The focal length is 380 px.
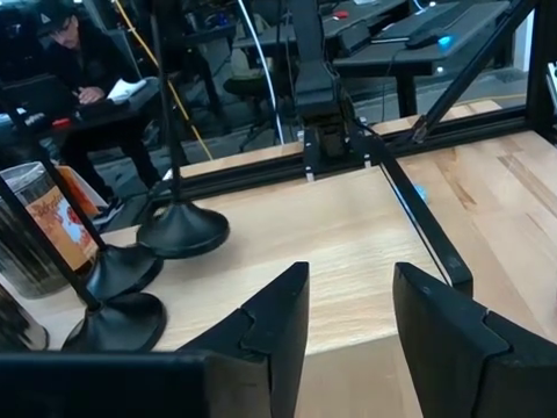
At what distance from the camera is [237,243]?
33.1 cm

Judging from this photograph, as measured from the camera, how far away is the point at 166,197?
0.765 metres

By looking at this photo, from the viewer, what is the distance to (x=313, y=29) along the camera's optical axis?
0.589 m

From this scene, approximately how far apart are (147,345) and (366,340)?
0.459 ft

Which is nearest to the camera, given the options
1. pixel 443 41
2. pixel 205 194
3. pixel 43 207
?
pixel 43 207

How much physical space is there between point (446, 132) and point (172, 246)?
1.928 feet

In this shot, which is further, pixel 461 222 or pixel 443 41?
pixel 443 41

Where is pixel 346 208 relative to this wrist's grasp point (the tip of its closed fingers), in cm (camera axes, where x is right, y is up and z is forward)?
(4.0, 2.1, 22.2)

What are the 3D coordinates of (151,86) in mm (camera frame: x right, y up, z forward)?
(-765, 744, 2371)

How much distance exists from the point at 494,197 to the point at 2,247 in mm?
567

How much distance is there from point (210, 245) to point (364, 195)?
0.143m

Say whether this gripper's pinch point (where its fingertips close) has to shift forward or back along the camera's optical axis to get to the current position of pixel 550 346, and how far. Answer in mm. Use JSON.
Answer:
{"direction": "back", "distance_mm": 51}

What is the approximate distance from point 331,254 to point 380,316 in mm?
78

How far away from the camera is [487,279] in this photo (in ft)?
1.324

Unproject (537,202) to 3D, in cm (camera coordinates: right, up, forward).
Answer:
(35.8, 0.9, 48.3)

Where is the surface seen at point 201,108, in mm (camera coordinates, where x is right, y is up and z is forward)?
(-680, 898, 3454)

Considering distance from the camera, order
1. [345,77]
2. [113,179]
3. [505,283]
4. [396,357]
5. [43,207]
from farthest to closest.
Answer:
1. [113,179]
2. [345,77]
3. [505,283]
4. [43,207]
5. [396,357]

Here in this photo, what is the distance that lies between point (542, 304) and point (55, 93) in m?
2.434

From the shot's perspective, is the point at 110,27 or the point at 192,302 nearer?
the point at 192,302

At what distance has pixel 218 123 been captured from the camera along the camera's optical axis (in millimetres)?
3480

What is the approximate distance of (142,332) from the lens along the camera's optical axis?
25.3cm

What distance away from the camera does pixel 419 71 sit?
104.3cm

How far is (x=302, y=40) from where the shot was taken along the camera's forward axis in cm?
60.0

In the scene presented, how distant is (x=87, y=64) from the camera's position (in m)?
2.439

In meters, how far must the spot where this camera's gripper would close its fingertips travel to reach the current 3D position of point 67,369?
0.082

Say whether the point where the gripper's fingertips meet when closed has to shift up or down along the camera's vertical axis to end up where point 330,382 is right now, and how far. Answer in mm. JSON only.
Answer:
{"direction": "down", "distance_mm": 88}

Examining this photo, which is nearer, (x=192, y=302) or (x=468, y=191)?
(x=192, y=302)
